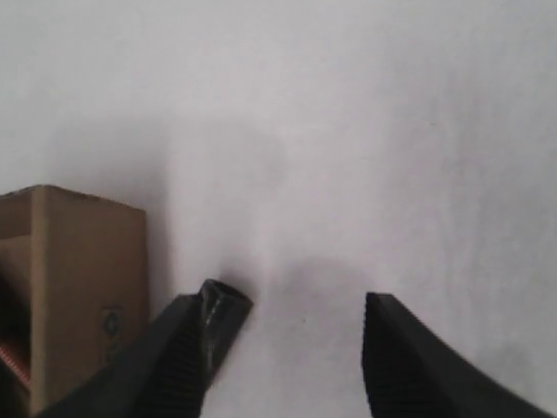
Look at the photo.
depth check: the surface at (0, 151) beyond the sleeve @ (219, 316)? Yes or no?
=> yes
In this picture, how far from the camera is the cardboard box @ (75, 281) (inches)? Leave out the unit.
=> 5.7
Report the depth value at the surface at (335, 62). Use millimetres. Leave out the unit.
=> 176
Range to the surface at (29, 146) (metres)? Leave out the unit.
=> 0.207
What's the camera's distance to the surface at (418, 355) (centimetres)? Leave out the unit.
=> 8.7
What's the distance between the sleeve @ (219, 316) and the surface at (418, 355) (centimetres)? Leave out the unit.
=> 8.3
